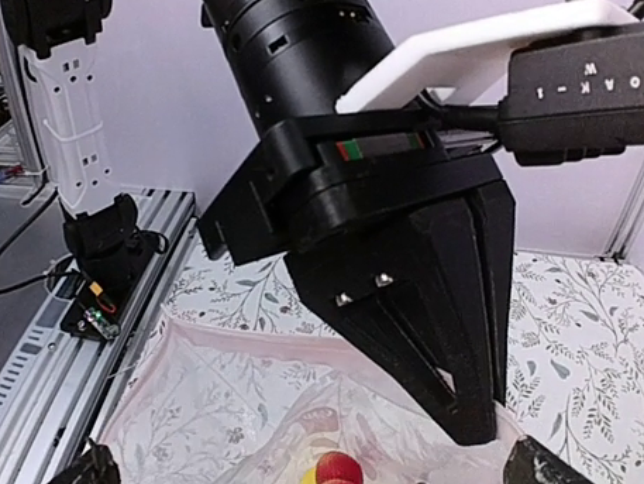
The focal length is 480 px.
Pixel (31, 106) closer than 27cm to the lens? Nope
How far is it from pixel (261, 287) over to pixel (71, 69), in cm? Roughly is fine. 35cm
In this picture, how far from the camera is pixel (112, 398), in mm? 470mm
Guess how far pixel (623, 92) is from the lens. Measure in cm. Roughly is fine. 7cm
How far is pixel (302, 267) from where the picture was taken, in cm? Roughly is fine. 15cm
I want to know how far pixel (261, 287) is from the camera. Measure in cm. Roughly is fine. 61cm
